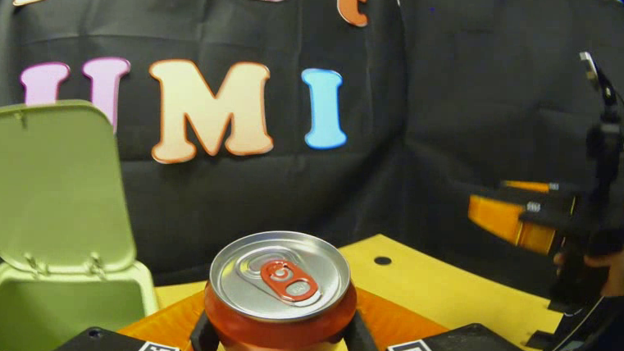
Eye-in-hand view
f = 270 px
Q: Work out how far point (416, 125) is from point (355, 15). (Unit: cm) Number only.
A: 55.1
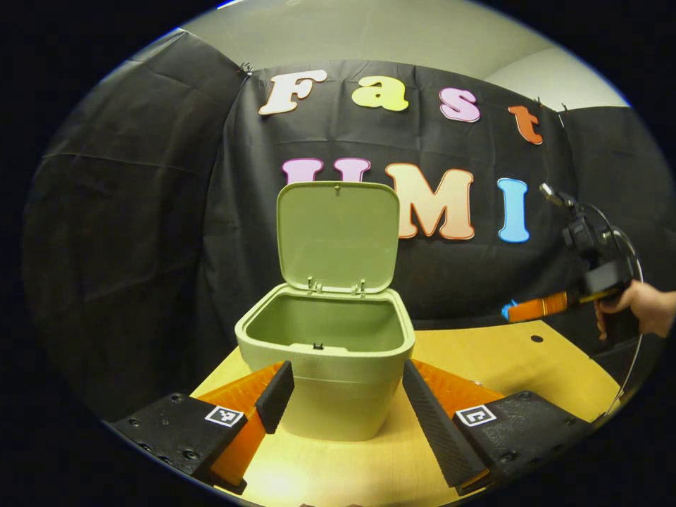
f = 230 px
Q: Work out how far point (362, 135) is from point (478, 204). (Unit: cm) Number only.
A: 50.8
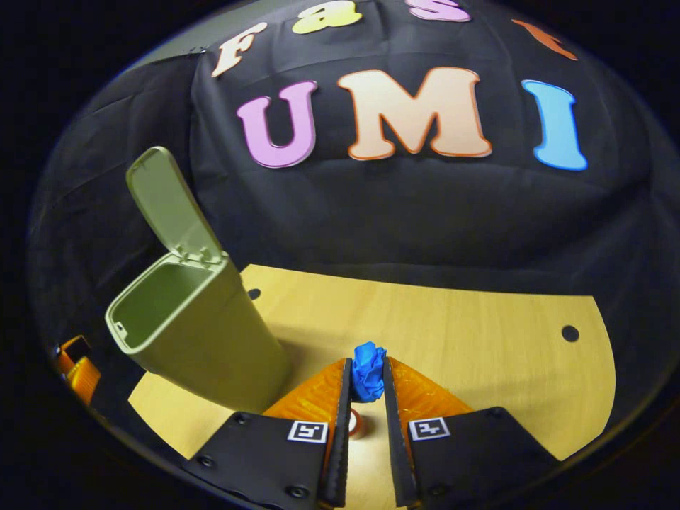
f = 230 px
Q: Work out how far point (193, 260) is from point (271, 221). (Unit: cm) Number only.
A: 54.6
